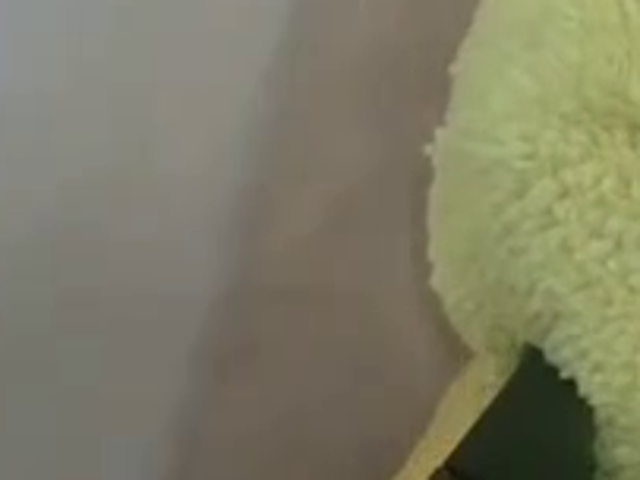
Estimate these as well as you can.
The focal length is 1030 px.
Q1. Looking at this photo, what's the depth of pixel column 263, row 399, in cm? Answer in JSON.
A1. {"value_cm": 10.7}

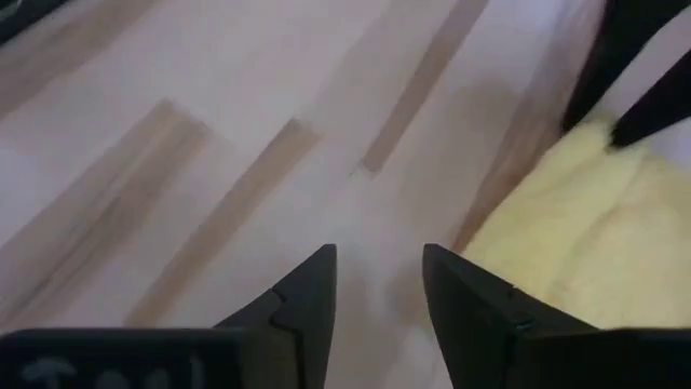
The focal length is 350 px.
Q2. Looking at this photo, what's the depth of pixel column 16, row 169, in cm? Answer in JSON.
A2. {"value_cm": 11.7}

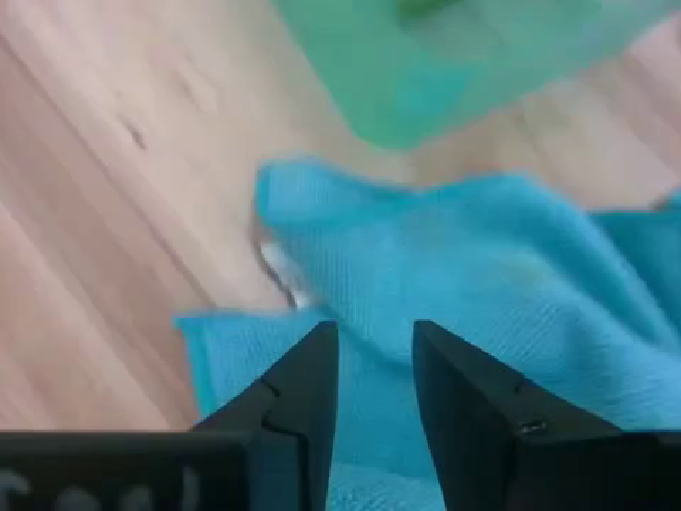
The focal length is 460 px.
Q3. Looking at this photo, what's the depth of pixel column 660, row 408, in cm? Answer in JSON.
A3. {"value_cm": 14.4}

